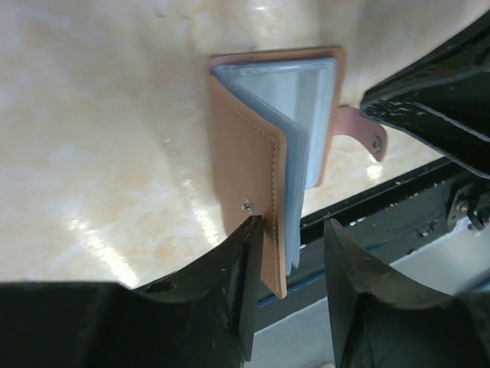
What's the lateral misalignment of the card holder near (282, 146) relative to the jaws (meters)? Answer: Left: 0.003 m
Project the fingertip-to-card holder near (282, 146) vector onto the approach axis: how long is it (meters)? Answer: 0.005 m
